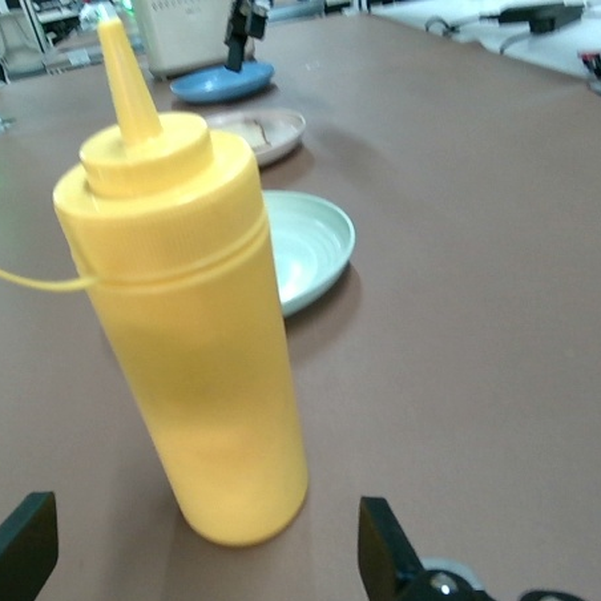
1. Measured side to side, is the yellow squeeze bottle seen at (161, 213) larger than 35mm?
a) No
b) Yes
b)
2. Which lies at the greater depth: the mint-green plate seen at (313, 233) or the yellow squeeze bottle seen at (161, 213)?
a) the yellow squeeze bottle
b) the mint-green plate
b)
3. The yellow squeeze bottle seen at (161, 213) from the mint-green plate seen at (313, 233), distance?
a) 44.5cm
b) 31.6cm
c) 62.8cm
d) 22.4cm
b)
